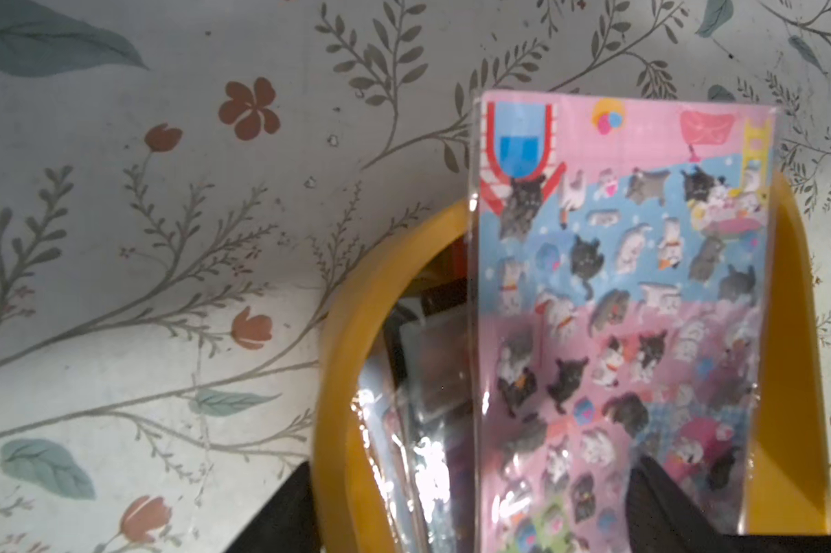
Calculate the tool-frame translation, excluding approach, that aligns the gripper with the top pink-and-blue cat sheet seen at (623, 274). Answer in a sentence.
To center the top pink-and-blue cat sheet seen at (623, 274) on the tool axis, the gripper moves 1.4 in right and 1.1 in up.

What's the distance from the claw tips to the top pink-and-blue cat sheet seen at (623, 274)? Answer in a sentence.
From the end effector fingertips to the top pink-and-blue cat sheet seen at (623, 274) it is 2.1 in.

